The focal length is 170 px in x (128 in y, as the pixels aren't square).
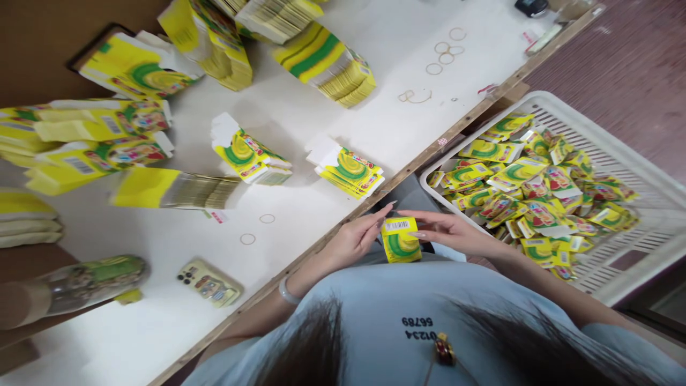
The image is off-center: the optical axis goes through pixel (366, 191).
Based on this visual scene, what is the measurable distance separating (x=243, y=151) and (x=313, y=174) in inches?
5.38

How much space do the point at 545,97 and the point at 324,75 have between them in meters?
0.496

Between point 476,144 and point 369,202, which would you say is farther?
point 476,144

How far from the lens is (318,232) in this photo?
38.6cm

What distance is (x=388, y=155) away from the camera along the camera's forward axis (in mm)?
379

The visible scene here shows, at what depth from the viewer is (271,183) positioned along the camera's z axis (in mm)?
343

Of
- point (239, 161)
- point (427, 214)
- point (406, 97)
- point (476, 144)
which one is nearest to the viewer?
point (427, 214)

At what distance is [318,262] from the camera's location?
25.5 centimetres

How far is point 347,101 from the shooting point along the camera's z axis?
34.7cm

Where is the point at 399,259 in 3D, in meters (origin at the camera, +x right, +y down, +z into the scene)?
(0.050, 0.136, 0.259)

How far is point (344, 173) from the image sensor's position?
0.348 metres

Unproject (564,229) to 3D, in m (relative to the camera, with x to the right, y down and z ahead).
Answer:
(0.482, 0.122, 0.413)

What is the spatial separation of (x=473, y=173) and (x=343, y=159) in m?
0.333

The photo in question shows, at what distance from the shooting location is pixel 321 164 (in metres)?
0.356

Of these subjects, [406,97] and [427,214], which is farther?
[406,97]

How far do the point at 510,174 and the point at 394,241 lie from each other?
369 millimetres

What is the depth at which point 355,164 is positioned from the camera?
0.351 m

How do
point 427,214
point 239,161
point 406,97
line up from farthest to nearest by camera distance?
point 406,97 → point 239,161 → point 427,214

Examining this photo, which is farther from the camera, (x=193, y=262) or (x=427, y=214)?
(x=193, y=262)

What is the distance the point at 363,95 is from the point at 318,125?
12.7cm

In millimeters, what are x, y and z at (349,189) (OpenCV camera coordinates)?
(-34, -6, 354)

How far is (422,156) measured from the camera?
344 millimetres

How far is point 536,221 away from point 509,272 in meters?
0.292
